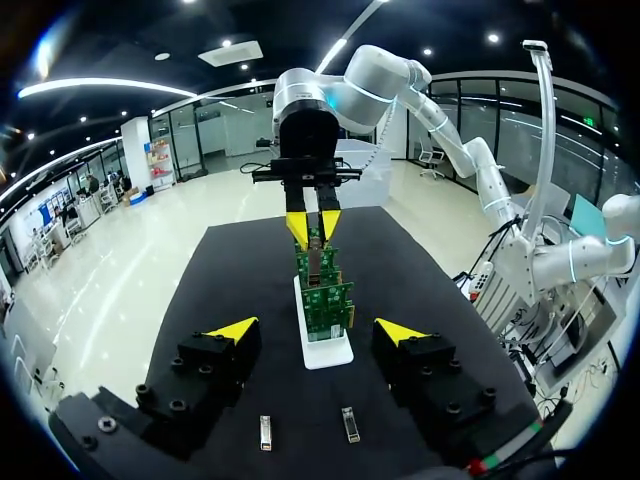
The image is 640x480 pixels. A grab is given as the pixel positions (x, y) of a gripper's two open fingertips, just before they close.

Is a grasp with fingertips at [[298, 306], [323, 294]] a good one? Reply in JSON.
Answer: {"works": false, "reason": "misses"}

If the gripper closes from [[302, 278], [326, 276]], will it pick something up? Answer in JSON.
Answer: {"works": true}

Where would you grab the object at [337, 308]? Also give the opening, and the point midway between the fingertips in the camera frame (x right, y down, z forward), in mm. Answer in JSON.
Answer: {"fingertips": [[293, 274], [337, 280]], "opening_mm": 53, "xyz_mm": [-8, 39, 239]}

